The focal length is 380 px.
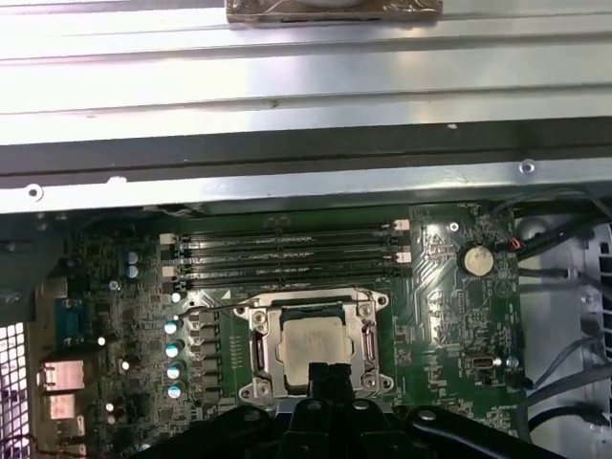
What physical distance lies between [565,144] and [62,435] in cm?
29.6

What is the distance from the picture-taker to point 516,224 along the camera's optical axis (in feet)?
0.905

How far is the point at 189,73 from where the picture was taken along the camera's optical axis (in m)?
0.279

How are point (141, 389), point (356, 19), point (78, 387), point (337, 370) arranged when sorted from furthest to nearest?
point (356, 19) → point (141, 389) → point (78, 387) → point (337, 370)

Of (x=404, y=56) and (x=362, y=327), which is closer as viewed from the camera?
(x=362, y=327)

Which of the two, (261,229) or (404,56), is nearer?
(261,229)

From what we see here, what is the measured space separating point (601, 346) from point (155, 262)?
0.317 m

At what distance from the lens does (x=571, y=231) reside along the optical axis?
26.6 cm

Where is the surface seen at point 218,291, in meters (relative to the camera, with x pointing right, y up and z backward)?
(-0.056, -0.038, -0.251)

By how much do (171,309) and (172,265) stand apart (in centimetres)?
3.4

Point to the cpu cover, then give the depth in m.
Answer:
[261, 348], 0.247 m

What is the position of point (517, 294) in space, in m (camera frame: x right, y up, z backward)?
(0.147, -0.041, -0.259)

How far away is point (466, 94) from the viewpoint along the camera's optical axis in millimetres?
287

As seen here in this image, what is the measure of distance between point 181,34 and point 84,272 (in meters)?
0.183

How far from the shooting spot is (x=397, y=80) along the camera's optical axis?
0.285m

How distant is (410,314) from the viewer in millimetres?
256

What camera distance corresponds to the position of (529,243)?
0.877 ft

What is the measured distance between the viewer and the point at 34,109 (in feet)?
0.895
